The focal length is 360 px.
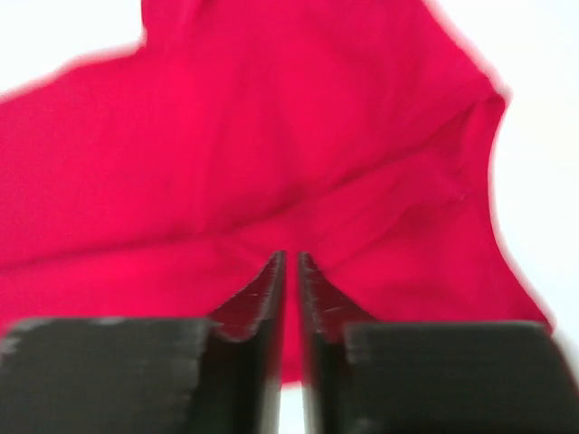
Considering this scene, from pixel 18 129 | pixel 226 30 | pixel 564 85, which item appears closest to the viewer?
pixel 564 85

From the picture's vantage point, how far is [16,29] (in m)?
0.340

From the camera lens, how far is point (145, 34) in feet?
0.999

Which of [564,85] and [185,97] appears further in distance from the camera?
[185,97]

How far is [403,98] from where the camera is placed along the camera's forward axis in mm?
249

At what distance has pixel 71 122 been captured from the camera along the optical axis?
317 millimetres

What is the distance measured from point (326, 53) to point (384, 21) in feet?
0.157

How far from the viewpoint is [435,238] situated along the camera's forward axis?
0.239 metres

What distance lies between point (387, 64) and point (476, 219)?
12.6 centimetres

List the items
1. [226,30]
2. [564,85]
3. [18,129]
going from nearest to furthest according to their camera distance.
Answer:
[564,85]
[226,30]
[18,129]

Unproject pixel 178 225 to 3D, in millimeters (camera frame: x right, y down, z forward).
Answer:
(-94, 7, 288)

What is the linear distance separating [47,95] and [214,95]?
17.2 cm

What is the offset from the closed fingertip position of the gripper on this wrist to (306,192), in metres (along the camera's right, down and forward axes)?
(0.011, -0.036, 0.113)

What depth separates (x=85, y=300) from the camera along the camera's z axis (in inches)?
11.97

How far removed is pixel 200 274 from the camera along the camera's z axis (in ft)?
0.921

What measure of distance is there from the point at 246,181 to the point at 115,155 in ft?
0.410

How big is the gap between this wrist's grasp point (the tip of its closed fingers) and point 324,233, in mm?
111

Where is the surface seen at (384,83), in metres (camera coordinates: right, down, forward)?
(0.066, -0.097, 0.254)

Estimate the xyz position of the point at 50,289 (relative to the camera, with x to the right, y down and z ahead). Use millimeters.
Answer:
(-221, 66, 316)

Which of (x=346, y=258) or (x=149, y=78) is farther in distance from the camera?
(x=149, y=78)

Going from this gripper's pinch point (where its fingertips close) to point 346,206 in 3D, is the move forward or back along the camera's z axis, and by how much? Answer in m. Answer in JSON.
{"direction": "forward", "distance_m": 0.105}

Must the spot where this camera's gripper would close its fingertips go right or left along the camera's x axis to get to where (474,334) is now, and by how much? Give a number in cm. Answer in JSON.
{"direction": "right", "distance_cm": 1.8}

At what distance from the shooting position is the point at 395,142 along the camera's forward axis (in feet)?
0.815

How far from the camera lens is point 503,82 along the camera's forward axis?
241 millimetres

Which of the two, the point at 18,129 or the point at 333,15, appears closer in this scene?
the point at 333,15

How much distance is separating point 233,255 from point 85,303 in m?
0.145

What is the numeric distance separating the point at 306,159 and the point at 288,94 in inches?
2.12
